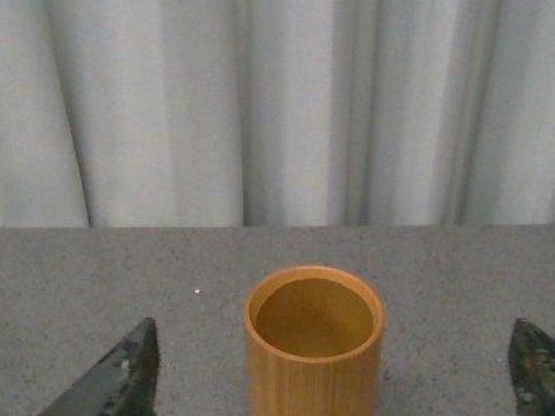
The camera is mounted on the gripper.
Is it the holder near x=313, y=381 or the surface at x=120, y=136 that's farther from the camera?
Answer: The surface at x=120, y=136 is the more distant one.
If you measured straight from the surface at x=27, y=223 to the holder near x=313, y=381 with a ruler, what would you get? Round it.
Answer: About 45 centimetres, straight-line.
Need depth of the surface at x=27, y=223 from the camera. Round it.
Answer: 64 centimetres, roughly.
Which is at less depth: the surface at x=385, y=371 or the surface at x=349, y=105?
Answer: That's the surface at x=385, y=371.
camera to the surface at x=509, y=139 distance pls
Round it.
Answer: Depth: 63 centimetres.
